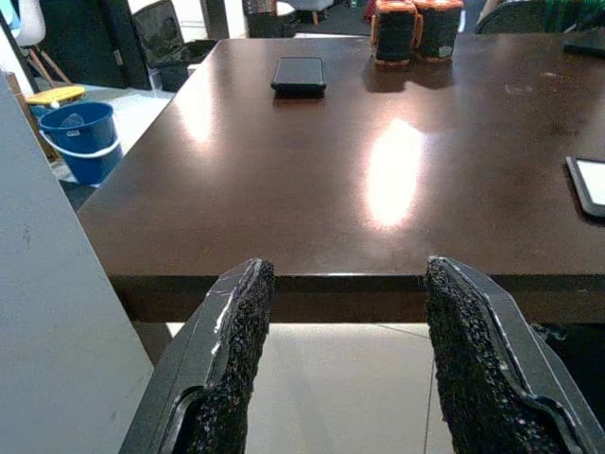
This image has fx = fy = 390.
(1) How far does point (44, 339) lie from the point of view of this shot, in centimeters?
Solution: 18.1 centimeters
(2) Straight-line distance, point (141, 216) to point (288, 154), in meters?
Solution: 0.147 meters
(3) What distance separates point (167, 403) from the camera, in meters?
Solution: 0.064 meters
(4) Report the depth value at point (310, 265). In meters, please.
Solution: 0.249 meters
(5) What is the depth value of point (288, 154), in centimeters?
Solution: 37.0 centimeters
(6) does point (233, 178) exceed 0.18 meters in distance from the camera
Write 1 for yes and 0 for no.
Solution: 1
